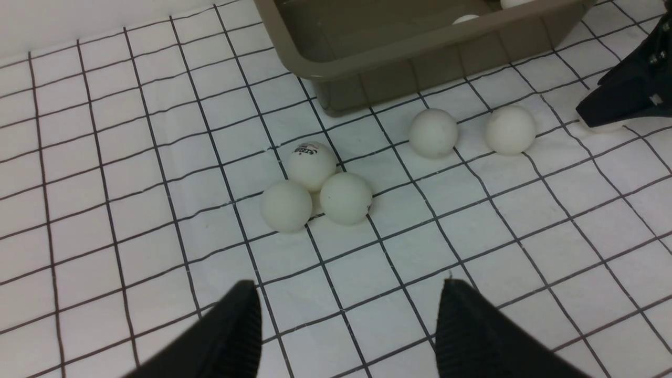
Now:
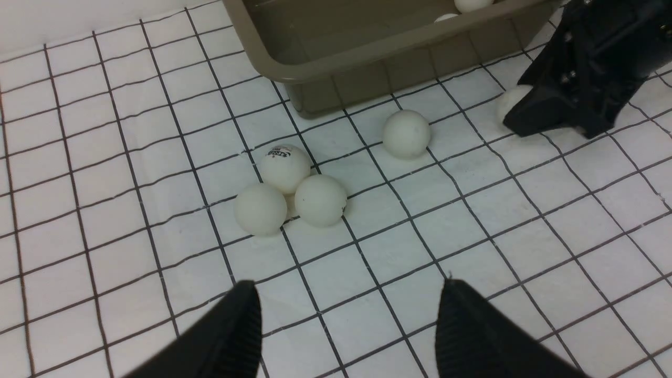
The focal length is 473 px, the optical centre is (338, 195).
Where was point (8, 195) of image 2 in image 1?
[41, 186]
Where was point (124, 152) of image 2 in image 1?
[153, 147]
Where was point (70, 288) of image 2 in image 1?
[99, 279]
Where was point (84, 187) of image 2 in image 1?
[114, 180]
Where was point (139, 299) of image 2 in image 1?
[166, 292]
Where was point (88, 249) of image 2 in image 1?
[117, 241]
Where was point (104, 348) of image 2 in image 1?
[131, 339]
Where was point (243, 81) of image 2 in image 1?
[270, 78]
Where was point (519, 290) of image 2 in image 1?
[546, 293]
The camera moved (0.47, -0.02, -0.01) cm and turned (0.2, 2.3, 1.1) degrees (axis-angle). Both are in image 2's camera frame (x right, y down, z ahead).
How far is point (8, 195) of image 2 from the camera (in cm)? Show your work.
Same point in image 1: (41, 186)
Lens distortion: small
Without the rotation = (41, 186) rotated by (-0.2, -2.3, -1.1) degrees = (14, 193)
Shift in x = 14 - 8 = 6 px, too small to triangulate
Depth ≈ 38.7 cm
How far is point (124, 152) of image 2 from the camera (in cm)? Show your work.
Same point in image 1: (153, 147)
Lens distortion: small
Without the rotation = (153, 147) rotated by (-0.2, -2.3, -1.1) degrees = (130, 152)
Shift in x = 130 - 124 = 6 px, too small to triangulate
Depth ≈ 40.8 cm
